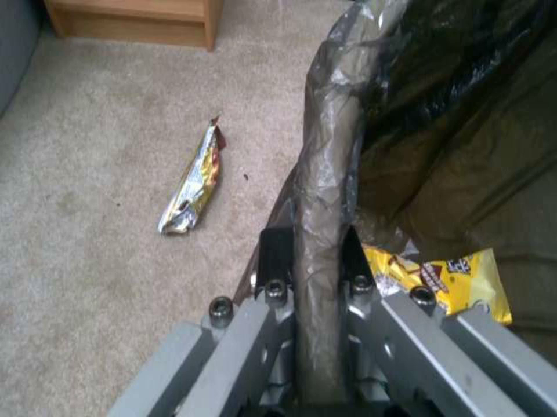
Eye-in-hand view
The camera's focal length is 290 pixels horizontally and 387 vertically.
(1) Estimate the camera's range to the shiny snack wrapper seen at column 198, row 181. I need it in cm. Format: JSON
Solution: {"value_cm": 49}
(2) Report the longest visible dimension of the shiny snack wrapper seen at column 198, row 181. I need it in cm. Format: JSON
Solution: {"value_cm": 19}
